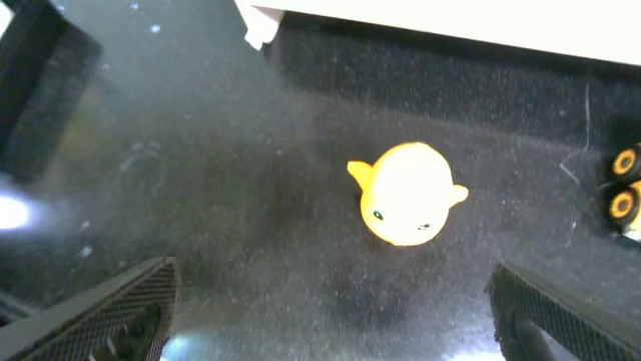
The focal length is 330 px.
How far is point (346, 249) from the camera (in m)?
0.325
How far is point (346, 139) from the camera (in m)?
0.364
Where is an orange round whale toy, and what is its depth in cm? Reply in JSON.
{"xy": [407, 193], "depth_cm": 20.8}
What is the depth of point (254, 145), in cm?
37.8
